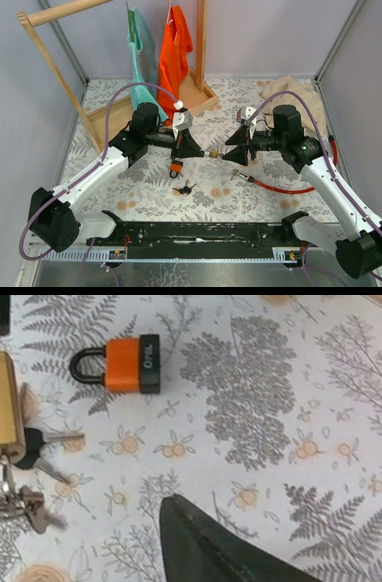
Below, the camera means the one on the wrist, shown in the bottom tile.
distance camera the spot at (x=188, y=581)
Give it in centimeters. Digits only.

11.6

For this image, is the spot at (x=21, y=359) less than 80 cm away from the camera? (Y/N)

Y

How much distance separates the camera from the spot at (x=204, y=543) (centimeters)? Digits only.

10.9

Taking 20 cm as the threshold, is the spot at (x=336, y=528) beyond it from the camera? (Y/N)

Y

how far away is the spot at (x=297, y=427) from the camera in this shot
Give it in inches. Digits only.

17.2

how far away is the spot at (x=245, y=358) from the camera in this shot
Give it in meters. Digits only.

0.454

